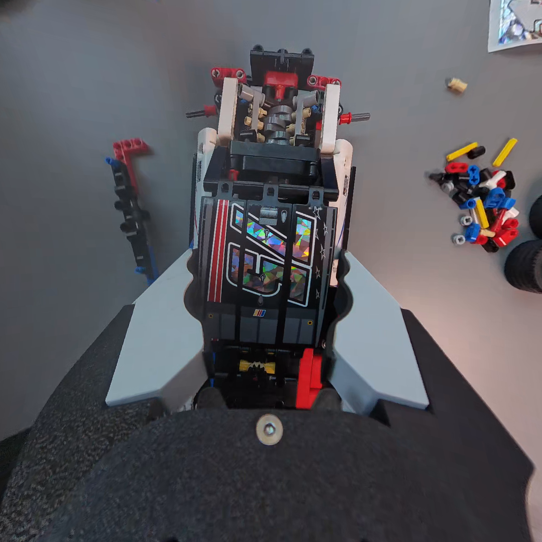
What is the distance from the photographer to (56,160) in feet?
0.599

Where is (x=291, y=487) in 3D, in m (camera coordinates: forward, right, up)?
(0.042, 0.004, -0.040)

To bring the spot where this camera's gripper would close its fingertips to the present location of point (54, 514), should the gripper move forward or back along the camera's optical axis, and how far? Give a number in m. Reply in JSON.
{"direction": "back", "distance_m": 0.111}

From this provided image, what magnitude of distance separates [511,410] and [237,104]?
1.109ft

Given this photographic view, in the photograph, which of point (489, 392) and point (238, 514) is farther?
point (489, 392)

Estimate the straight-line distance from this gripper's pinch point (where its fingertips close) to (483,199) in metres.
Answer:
0.180

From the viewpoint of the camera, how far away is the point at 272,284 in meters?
0.120

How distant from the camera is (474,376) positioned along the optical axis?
20.2cm

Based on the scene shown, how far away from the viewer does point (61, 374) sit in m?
0.201

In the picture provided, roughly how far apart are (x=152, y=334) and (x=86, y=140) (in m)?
0.196

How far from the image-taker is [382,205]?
0.187 m

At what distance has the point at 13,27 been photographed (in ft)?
0.566

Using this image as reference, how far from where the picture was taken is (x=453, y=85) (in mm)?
174

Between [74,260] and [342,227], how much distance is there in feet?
0.710

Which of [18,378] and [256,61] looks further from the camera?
[18,378]

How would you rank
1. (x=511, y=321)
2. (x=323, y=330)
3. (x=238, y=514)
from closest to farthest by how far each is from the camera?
(x=238, y=514)
(x=323, y=330)
(x=511, y=321)

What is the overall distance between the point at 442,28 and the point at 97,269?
333mm

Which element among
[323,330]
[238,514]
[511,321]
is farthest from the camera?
[511,321]

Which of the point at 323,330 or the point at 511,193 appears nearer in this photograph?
the point at 323,330

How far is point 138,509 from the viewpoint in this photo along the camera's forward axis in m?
0.039

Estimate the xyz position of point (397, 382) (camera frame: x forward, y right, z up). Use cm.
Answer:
(6.3, 3.5, -3.1)

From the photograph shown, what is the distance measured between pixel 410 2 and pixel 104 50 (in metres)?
0.235

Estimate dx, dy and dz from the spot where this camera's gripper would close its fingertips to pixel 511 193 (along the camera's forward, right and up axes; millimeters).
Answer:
(33, 196, 49)

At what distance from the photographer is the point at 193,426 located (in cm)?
5.0

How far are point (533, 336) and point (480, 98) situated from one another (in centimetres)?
20.4

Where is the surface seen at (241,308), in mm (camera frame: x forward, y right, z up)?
(124, -16, -21)

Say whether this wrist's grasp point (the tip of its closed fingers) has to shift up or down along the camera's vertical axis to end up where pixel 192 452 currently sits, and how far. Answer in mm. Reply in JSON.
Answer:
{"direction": "down", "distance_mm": 51}
